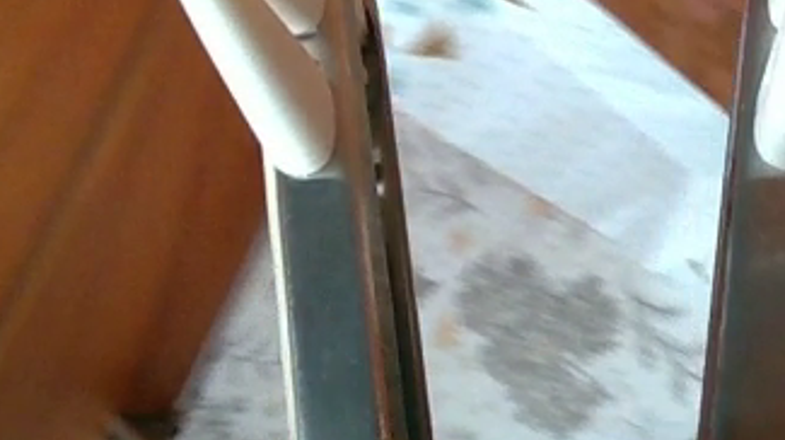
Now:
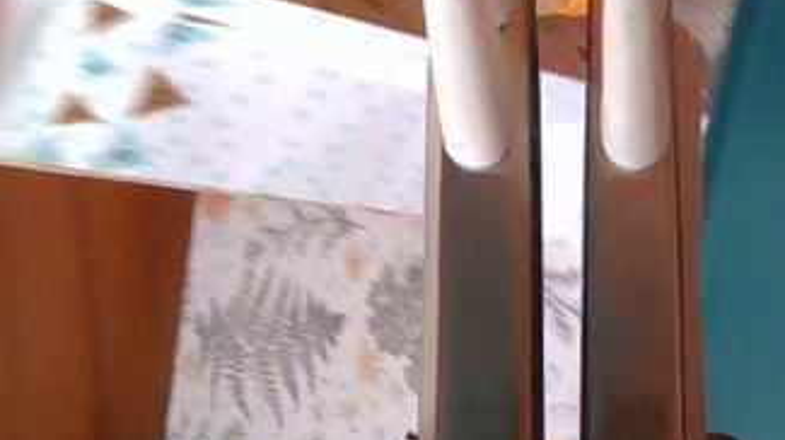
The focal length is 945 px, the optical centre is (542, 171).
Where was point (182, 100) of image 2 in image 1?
[453, 54]
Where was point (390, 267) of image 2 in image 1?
[492, 254]
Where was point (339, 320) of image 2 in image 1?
[429, 286]
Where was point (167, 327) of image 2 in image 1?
[247, 244]
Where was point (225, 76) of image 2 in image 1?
[492, 46]
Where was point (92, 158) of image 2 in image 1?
hidden
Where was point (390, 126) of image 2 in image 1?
[584, 130]
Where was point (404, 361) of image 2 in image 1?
[483, 340]
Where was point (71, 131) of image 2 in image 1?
hidden
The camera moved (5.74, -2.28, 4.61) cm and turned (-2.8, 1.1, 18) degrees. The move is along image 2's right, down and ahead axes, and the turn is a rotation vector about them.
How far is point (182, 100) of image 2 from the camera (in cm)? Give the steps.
In image 1: (453, 54)
Lens distortion: small
With the camera's turn undone = (453, 54) rotated by (2.8, -1.1, -18) degrees = (395, 44)
Shift in x = 395 - 182 = 213 px
Pixels from centre = 395 - 542 = -147 px
Depth = (focal length * move right - pixels from centre * move ahead) / shift = (945 * 5.74 - (-147) * 4.61) / 213 = (5424.3 - (-677.67)) / 213 = 6101.97 / 213 = 28.6 cm
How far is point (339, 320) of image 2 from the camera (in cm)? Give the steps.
In image 1: (429, 286)
Lens distortion: small
With the camera's turn undone = (429, 286) rotated by (2.8, -1.1, -18) degrees = (445, 272)
Shift in x = 445 - 339 = 106 px
Pixels from centre = 445 - 542 = -97 px
Depth = (focal length * move right - pixels from centre * move ahead) / shift = (945 * 5.74 - (-97) * 4.61) / 106 = (5424.3 - (-447.17)) / 106 = 5871.47 / 106 = 55.4 cm
